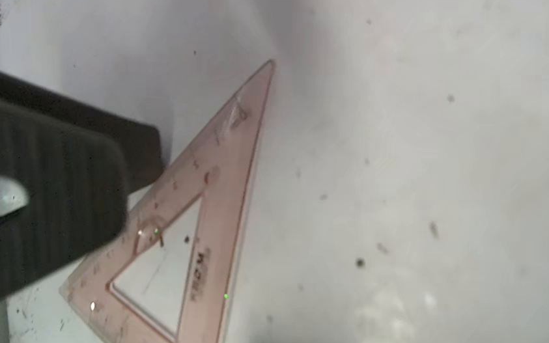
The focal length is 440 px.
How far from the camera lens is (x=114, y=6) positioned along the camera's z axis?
0.537 feet

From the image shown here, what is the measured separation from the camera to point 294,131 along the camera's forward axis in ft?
0.330

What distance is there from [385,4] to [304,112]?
0.026 metres

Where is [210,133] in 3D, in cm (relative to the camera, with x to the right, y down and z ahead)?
(-1.9, -1.0, 11.9)

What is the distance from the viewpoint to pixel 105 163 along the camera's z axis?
0.249ft

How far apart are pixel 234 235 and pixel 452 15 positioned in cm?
6.5

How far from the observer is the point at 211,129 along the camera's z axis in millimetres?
119

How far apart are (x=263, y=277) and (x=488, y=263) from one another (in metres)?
0.047

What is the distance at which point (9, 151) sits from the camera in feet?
0.224

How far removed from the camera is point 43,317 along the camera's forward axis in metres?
0.170

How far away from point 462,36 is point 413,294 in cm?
4.3

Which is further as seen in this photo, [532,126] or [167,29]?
[167,29]

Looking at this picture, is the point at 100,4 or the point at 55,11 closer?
the point at 100,4

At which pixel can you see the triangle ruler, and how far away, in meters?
(187,249), 0.120 meters

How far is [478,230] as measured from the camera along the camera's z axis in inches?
2.97

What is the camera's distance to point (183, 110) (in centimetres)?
12.9

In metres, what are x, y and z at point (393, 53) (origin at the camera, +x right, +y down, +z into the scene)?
(0.022, -0.022, 0.087)

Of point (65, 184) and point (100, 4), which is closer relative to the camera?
point (65, 184)
